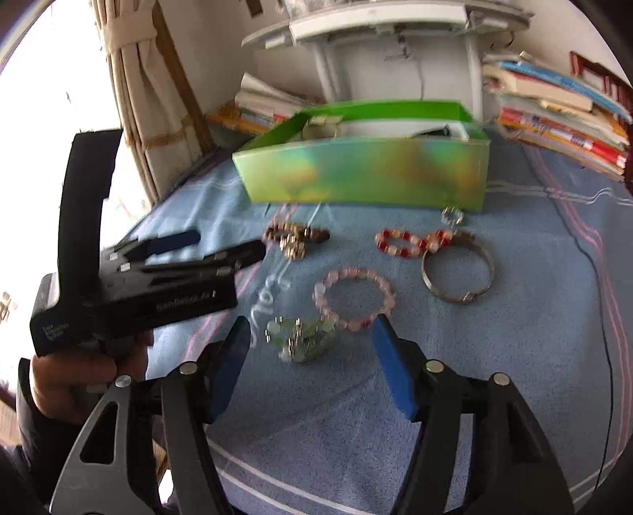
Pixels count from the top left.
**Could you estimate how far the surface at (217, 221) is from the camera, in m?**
Roughly 0.305 m.

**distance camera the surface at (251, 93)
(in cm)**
Roughly 43.7 cm.

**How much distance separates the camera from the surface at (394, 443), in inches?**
Roughly 3.7 in.

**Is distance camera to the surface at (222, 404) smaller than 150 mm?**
Yes.

